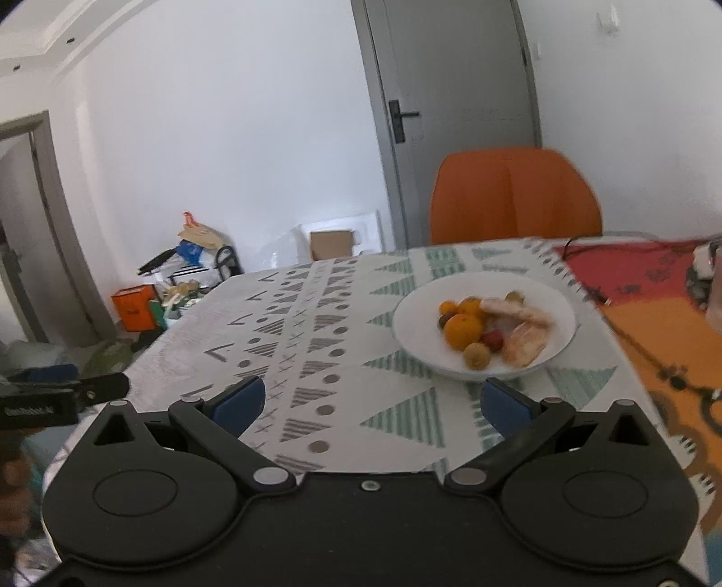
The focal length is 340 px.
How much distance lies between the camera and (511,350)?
0.317 m

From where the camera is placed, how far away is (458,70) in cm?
141.9

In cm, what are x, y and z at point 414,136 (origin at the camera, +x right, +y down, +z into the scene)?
(23.0, -85.3, 162.0)

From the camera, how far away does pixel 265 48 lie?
1.435 m

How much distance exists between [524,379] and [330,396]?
199 mm

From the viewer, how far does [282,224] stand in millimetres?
1932

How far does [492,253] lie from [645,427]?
54.3 cm

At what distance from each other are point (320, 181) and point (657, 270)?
168.4 centimetres

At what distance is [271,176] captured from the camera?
179.9 cm

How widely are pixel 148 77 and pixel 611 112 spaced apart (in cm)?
254.7

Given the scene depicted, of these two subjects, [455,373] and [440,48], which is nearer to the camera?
[455,373]

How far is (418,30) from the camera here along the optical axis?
1.334m

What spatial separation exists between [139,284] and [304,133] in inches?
69.80

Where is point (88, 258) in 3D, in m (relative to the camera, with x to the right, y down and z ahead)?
(-2.280, -0.321, 1.999)

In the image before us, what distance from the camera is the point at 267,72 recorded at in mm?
1508

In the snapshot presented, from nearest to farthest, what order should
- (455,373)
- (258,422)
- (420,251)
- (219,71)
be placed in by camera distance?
(455,373), (258,422), (420,251), (219,71)

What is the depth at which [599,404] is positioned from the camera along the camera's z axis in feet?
0.814

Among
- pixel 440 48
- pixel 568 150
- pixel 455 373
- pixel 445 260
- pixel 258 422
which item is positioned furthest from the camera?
pixel 440 48

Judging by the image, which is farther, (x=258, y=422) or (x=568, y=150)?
(x=568, y=150)

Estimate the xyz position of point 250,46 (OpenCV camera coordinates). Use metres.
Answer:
(-0.684, -1.433, 1.429)

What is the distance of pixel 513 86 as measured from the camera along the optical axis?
141.7 centimetres

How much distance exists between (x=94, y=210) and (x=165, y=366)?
2.613m

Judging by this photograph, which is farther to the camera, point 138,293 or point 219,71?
point 138,293
